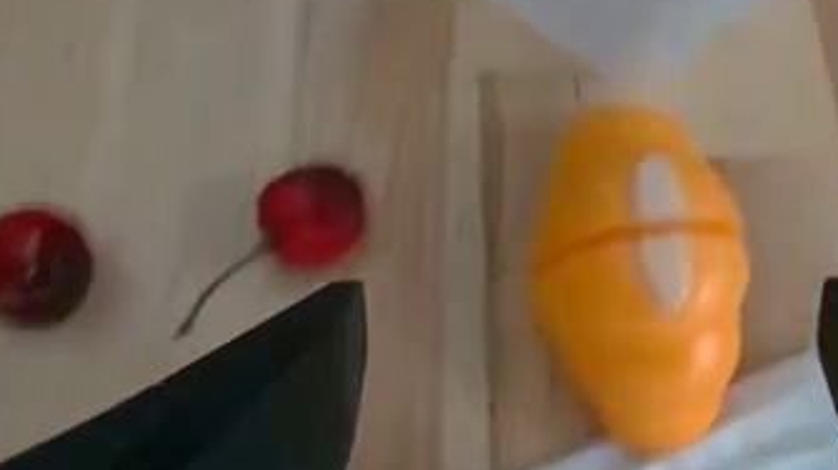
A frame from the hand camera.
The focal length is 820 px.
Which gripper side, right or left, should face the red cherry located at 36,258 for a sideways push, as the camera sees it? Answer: left
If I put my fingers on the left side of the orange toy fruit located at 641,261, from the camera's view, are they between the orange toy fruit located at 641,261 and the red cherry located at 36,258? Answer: yes
